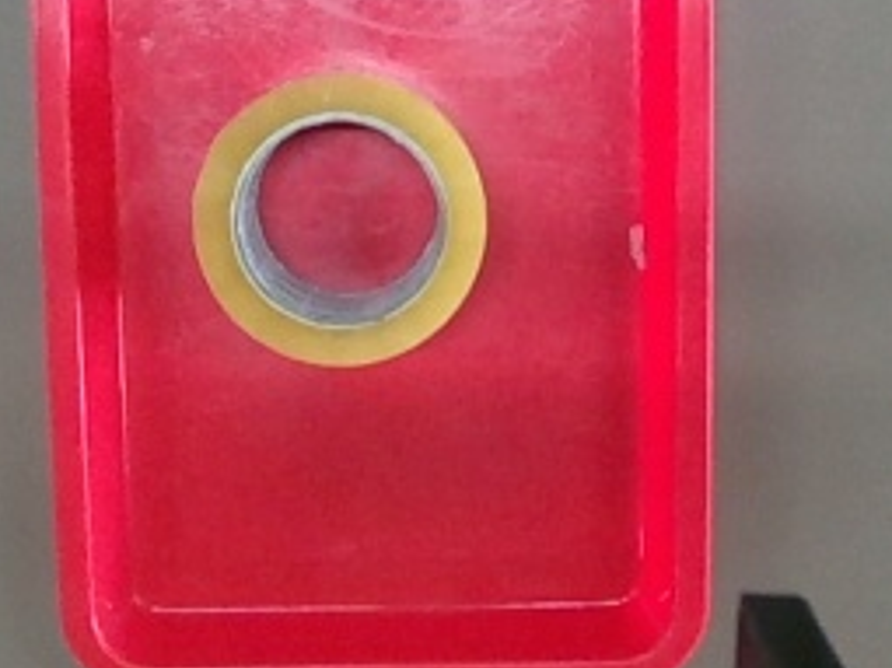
### i wonder if the tape seen at (313, 323) is wider than 0.18 meters
Return JSON.
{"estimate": false}

### Give me the range from the camera to the tape seen at (313, 323). Measure in meters. Round it. Return JSON.
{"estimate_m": 0.53}

